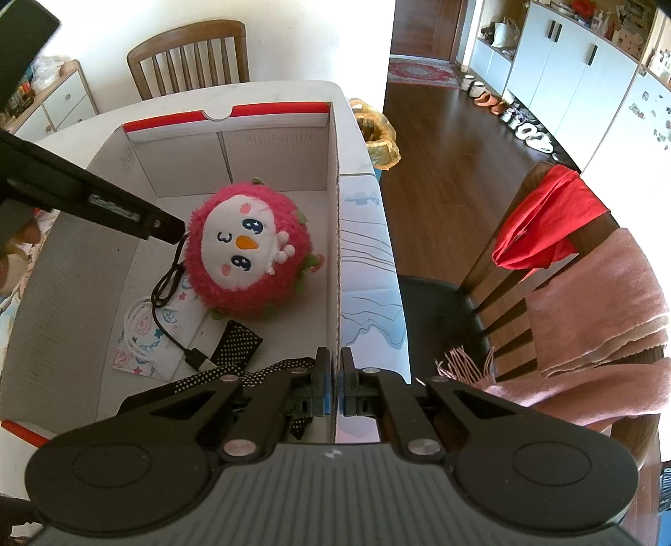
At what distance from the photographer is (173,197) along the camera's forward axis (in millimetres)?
316

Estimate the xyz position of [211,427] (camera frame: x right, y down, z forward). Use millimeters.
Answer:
(-28, 35, 65)

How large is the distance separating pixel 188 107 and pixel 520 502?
1.710ft

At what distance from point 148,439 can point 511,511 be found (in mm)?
71

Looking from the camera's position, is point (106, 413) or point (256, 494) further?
point (106, 413)

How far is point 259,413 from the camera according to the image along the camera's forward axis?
6.9 centimetres

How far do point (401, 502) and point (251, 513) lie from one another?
0.081 feet

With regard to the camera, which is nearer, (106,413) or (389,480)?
(389,480)

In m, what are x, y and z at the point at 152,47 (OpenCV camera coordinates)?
(-0.549, -0.724, 0.645)

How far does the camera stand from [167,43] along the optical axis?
0.650 m

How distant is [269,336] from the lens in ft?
0.795

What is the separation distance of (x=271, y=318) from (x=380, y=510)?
216mm

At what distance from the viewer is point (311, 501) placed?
0.043 metres

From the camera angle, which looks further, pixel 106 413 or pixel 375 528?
pixel 106 413

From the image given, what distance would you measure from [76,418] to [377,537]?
9.52 inches

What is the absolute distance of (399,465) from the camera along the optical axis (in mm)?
51

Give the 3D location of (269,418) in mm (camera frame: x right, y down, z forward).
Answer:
(-14, 32, 67)

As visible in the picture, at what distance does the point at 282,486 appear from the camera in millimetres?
46

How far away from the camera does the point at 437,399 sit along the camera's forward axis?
74 millimetres

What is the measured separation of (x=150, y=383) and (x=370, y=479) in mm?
234

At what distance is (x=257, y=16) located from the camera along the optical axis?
0.716 m
